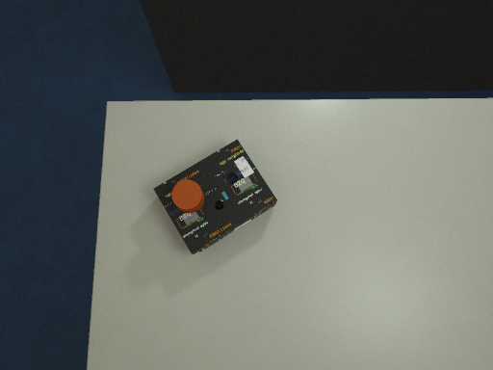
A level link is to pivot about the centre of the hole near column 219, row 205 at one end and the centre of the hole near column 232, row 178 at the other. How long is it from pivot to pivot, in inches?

1.7

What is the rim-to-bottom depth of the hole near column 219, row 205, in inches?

1.1

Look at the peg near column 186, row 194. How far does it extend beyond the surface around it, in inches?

1.3

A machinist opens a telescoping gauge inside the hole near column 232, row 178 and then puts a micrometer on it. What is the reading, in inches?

0.7

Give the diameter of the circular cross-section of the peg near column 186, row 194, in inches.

1.6

